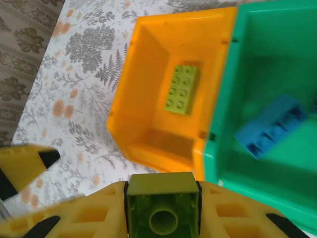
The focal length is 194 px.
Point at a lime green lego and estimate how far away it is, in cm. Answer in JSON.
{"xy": [161, 186], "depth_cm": 8.2}
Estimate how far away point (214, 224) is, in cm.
6.1
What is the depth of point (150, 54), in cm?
25.8
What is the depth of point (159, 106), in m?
0.288
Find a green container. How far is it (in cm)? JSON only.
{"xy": [223, 164], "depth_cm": 19.5}
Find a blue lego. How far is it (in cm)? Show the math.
Pixel: (270, 126)
Endpoints: (245, 148), (298, 102)
Apparent size = sqrt((298 - 245)^2 + (148 - 102)^2) = 70 px
True size ≈ 6.2 cm
Depth = focal length * true size / apparent size = 194 * 6.2 / 70 = 17.2 cm
